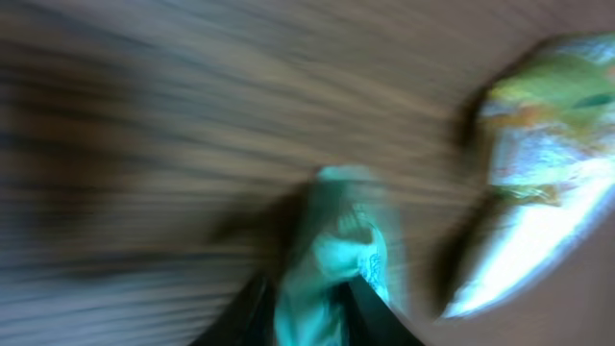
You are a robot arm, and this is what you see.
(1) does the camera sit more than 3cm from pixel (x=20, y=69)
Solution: yes
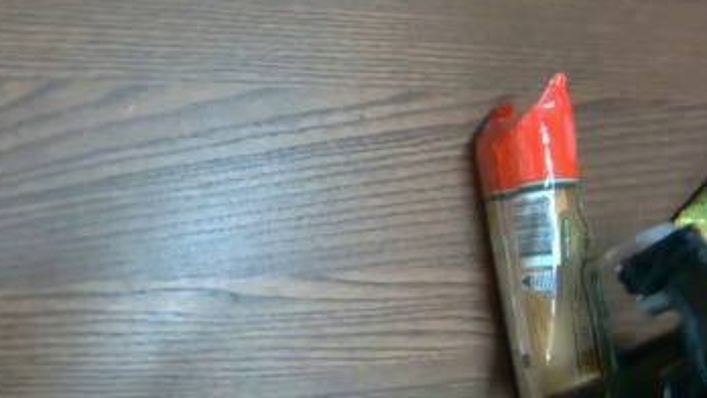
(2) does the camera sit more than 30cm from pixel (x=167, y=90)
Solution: yes
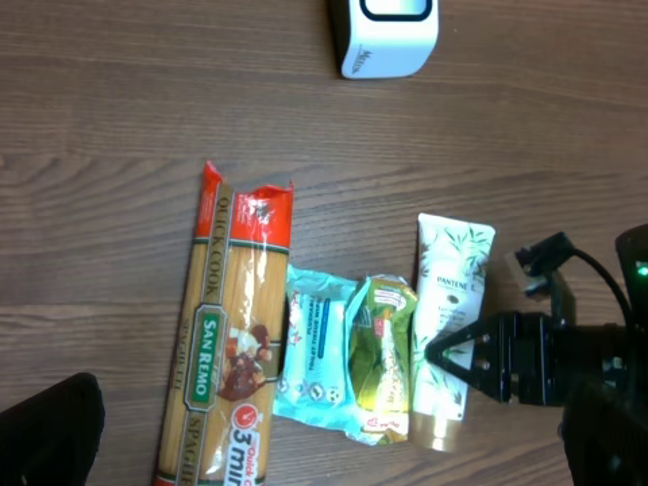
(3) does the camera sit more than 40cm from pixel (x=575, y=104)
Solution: yes
